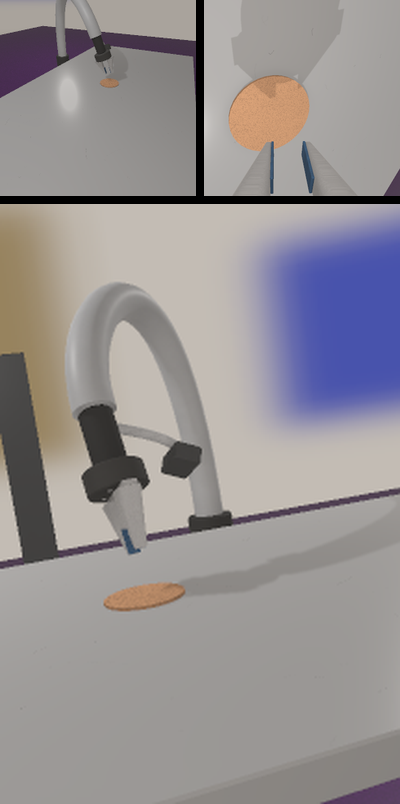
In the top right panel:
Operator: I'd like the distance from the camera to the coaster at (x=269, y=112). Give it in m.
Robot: 0.161 m
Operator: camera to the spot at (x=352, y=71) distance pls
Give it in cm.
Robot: 20.9 cm
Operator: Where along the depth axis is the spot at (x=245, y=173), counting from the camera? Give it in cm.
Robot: 18.4 cm
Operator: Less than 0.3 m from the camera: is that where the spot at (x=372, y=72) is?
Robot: Yes
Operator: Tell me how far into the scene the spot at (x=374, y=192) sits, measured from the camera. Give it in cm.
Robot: 43.7 cm
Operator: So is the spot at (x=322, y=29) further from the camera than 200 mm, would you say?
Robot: No
